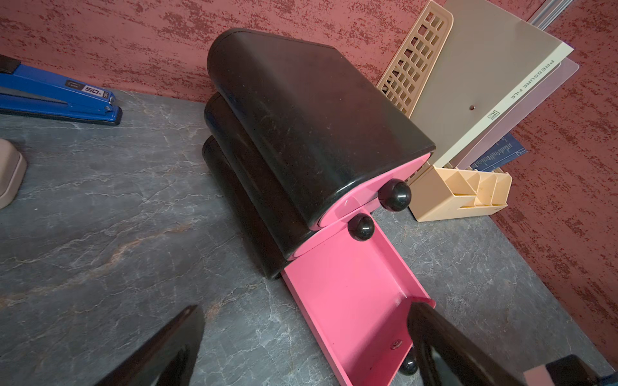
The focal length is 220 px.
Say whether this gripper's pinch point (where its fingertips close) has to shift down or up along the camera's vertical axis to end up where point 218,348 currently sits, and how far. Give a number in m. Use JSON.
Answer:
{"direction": "down", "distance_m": 0.095}

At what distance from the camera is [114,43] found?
33.2 cm

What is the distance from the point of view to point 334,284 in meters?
0.295

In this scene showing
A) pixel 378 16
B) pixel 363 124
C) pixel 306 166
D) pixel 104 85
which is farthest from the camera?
pixel 378 16

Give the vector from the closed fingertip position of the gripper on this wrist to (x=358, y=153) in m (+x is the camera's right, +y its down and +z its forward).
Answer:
(0.041, -0.078, 0.077)

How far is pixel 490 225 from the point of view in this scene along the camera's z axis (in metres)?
0.579

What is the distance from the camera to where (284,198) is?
205mm

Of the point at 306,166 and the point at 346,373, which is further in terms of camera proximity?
the point at 346,373

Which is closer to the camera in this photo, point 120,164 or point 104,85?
point 120,164

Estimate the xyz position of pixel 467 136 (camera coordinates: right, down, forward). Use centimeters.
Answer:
(28.4, -9.1, 38.3)

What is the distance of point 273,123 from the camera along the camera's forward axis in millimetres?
183

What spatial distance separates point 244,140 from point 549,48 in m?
0.417

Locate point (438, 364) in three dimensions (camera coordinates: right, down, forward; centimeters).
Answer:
(4.8, 5.9, 7.9)

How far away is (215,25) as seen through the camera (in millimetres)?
354

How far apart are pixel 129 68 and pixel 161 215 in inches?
10.56

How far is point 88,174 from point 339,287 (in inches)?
13.42

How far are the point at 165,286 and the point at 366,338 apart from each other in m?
0.241

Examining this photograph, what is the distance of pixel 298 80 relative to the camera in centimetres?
20.2

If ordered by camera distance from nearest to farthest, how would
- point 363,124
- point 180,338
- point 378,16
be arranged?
point 180,338, point 363,124, point 378,16

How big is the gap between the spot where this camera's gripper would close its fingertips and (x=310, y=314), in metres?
0.158

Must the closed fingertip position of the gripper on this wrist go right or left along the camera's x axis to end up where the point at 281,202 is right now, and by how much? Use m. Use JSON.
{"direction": "left", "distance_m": 0.024}

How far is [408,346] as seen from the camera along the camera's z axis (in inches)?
9.69

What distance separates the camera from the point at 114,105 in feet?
1.036

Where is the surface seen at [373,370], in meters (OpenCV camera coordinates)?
(0.075, 0.188, 0.243)

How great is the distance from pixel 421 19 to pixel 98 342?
67.0 centimetres

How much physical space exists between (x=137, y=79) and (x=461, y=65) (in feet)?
1.877

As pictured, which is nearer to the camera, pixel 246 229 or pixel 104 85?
pixel 246 229
